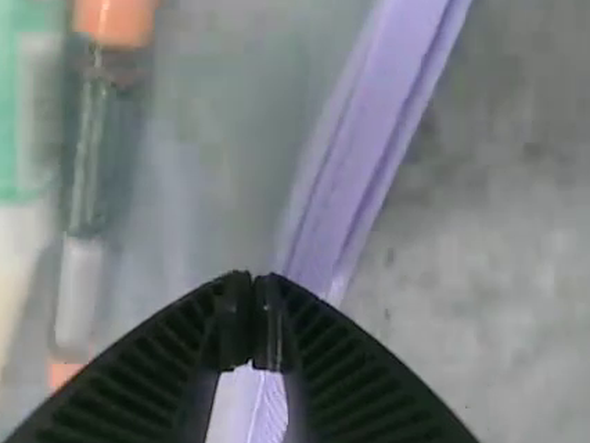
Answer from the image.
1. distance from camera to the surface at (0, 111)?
About 4.1 inches from the camera.
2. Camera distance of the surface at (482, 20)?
Somewhere near 4.2 inches.
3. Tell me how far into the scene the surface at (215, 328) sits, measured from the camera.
Depth: 4.4 inches.
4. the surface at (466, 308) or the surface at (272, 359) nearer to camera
The surface at (272, 359) is nearer the lens.
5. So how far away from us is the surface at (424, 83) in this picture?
Looks like 4.5 inches.
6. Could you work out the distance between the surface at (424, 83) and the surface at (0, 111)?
2.9 inches
